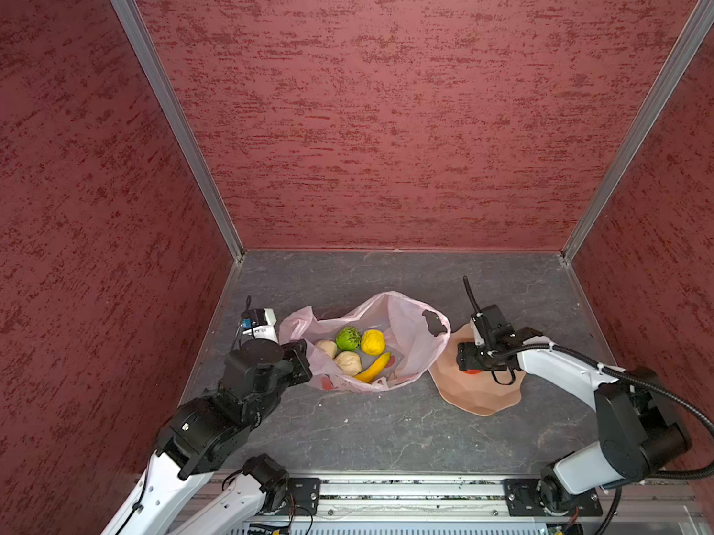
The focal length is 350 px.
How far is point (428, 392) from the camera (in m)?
0.92
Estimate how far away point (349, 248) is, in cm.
127.3
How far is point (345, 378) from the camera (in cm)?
72.1
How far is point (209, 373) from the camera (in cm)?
94.3
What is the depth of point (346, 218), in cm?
115.9
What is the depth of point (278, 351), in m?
0.49
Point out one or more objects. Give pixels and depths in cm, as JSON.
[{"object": "yellow fake lemon", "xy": [373, 341], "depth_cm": 94.5}]
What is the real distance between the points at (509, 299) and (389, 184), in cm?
52.7
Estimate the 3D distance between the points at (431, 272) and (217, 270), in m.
0.72
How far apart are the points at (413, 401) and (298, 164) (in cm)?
73.9
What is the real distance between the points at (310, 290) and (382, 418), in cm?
47.8
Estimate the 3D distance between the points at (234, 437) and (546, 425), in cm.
74.2
